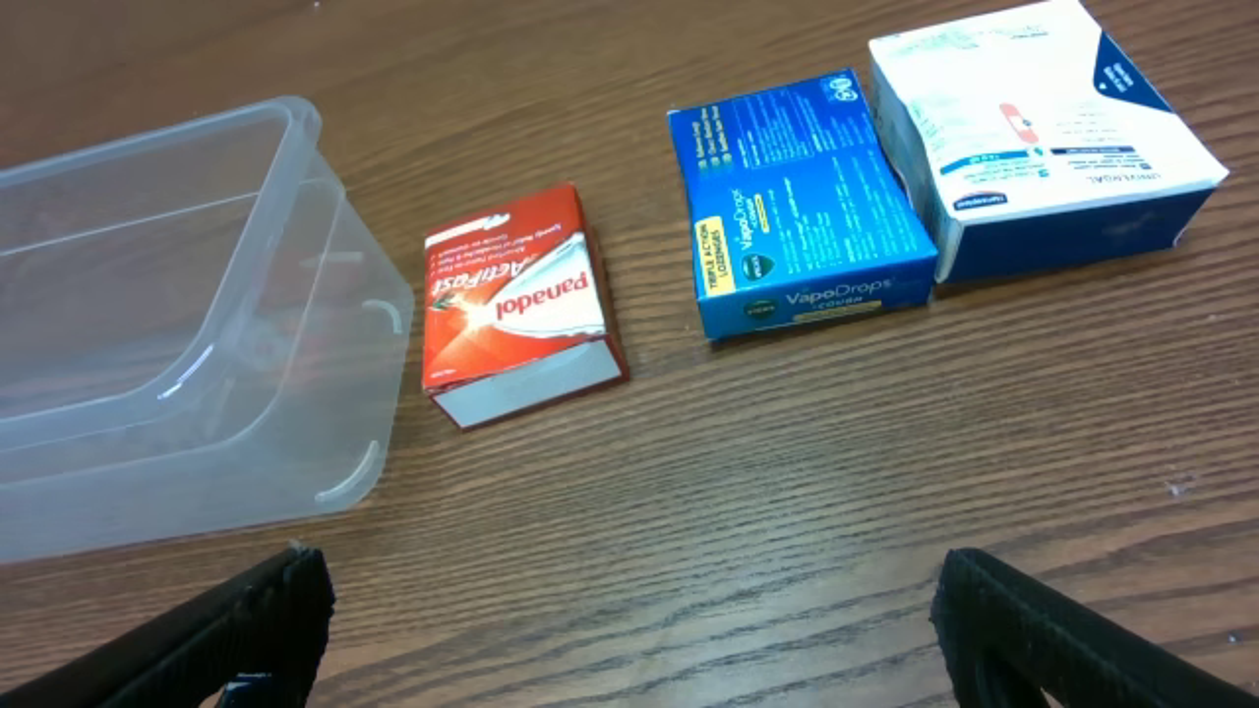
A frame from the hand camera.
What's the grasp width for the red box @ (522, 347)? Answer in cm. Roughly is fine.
About 7 centimetres, judging by the image.
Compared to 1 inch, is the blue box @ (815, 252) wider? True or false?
true
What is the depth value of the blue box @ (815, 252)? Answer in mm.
Approximately 218 millimetres.
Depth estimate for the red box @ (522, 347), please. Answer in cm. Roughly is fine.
Somewhere near 23 centimetres.
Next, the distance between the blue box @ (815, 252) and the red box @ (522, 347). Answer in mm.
It comes to 107 millimetres.
